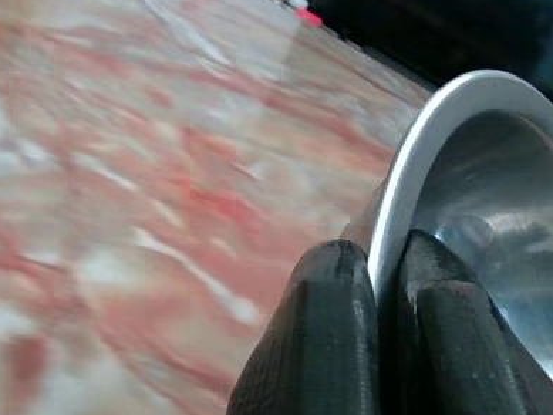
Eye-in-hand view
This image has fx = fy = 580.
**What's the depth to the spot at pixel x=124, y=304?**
9.6 inches from the camera.

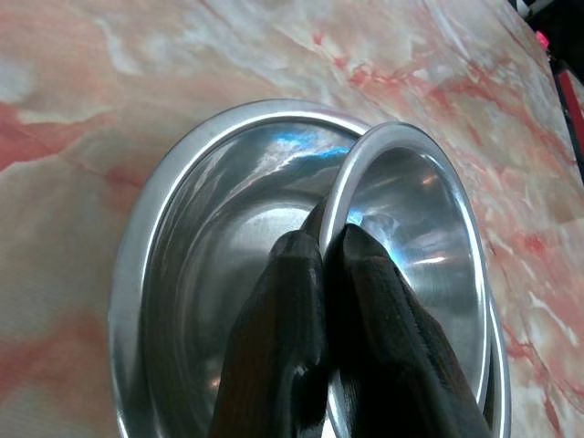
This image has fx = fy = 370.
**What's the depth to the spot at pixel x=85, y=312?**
4.6 inches from the camera.

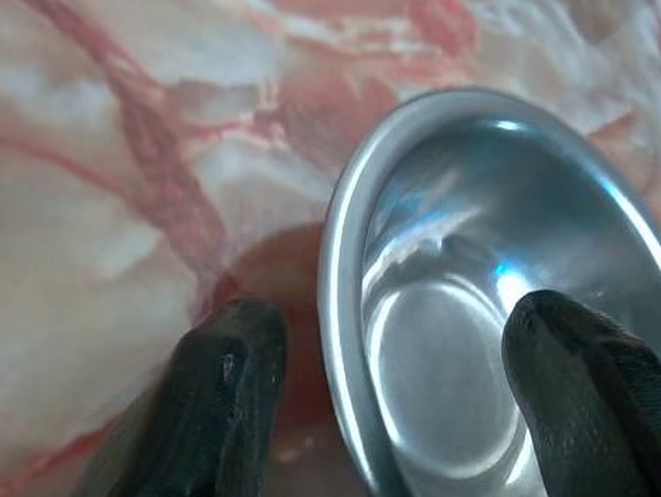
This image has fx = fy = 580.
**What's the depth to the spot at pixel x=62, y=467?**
4.1 inches from the camera.

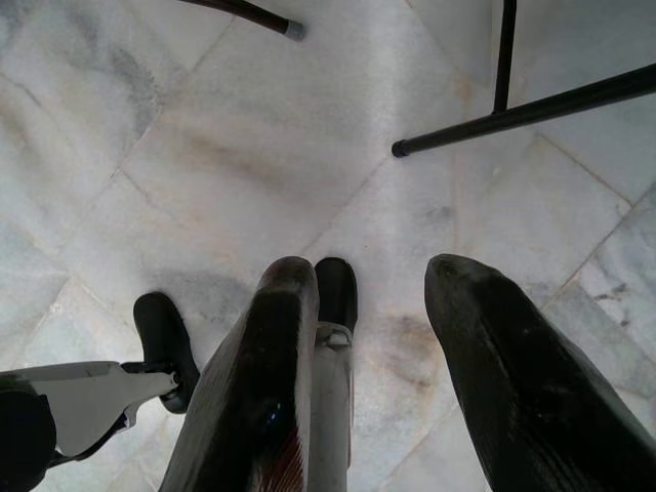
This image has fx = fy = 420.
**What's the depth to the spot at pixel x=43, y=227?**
26.6 inches from the camera.

